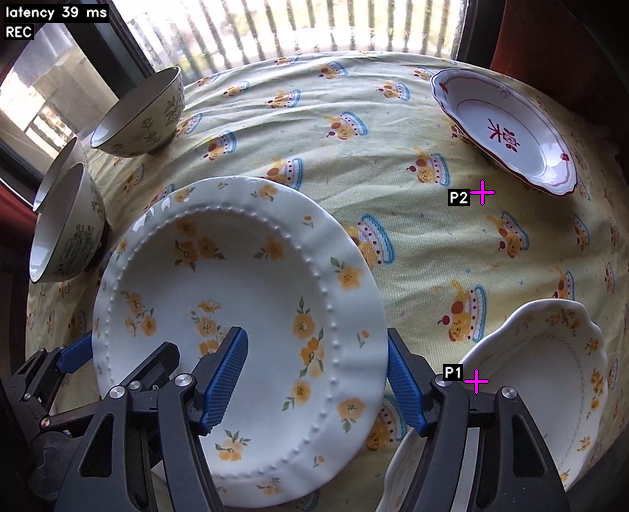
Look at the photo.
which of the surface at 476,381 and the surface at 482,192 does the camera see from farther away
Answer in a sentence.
Looking at the surface at 476,381 and the surface at 482,192, the one further back is the surface at 482,192.
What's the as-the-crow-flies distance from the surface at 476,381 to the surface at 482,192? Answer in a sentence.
Going straight from the surface at 476,381 to the surface at 482,192 covers 140 millimeters.
